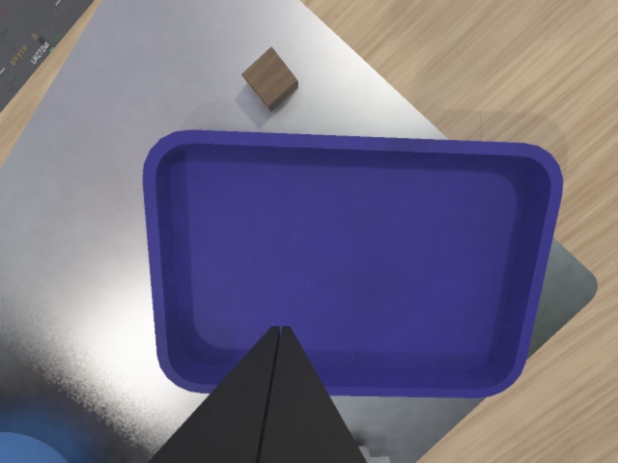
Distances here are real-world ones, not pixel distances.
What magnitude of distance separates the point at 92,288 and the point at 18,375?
99 mm

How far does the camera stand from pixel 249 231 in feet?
0.751

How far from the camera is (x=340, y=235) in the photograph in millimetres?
231

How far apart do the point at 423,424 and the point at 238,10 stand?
0.336 metres

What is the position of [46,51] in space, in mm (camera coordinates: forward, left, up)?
(785, 629, 432)

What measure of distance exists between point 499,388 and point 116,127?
1.055ft

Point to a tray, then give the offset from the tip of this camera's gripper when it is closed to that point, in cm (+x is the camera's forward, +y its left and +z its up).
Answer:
(350, 257), offset (11.1, -4.0, 2.3)

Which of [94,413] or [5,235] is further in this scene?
[94,413]

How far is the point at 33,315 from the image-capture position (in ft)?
0.800

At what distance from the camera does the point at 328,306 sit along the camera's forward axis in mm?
244

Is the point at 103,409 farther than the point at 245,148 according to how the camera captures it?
Yes

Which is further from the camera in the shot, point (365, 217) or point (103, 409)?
point (103, 409)

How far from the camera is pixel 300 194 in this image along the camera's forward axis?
224 mm

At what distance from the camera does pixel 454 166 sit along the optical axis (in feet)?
0.726

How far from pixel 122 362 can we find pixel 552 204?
0.325 m

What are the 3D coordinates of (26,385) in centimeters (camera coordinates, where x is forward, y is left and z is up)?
(25.7, 22.2, -12.1)

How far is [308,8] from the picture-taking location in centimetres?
20.0

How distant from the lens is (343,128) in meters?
0.217

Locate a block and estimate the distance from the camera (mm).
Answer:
(270, 79), 188 mm
